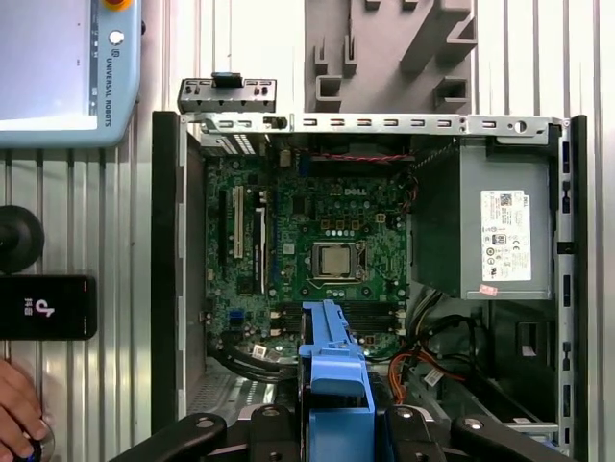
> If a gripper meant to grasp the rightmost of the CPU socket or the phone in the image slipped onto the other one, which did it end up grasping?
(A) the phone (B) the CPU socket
(A)
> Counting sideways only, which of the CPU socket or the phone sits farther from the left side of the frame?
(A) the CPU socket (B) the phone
(A)
